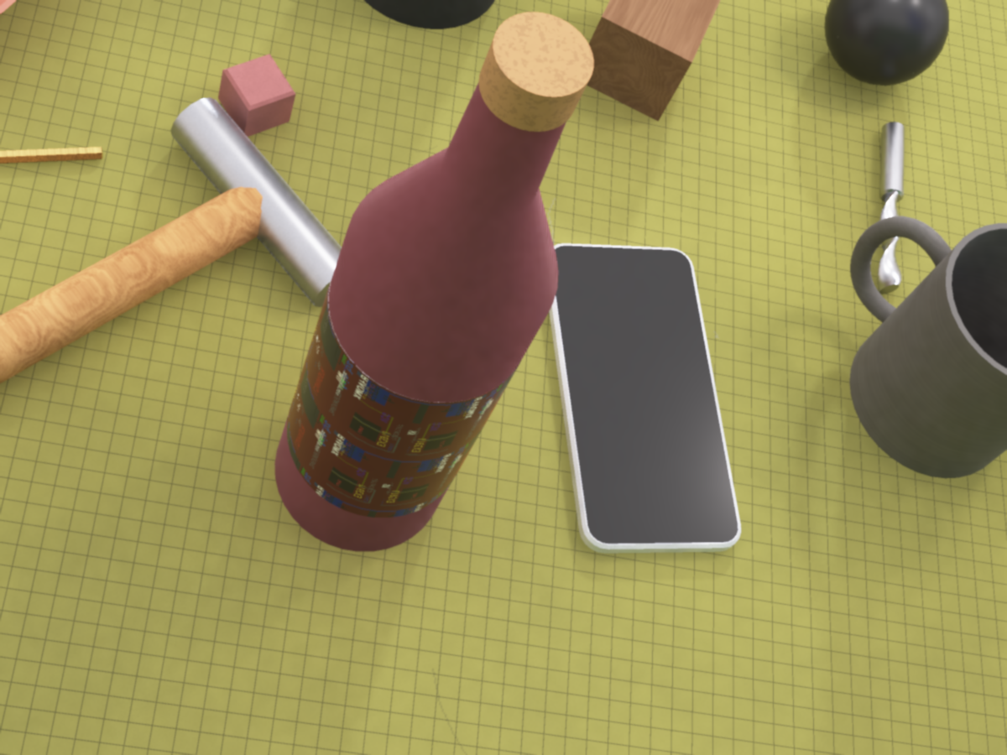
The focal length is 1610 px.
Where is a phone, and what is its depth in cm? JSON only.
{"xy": [640, 403], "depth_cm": 76.3}
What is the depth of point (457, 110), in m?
0.824
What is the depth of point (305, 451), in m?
0.651
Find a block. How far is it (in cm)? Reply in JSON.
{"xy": [647, 49], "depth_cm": 81.6}
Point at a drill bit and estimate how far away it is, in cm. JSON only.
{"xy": [890, 198], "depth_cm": 85.6}
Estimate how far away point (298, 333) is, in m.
0.743
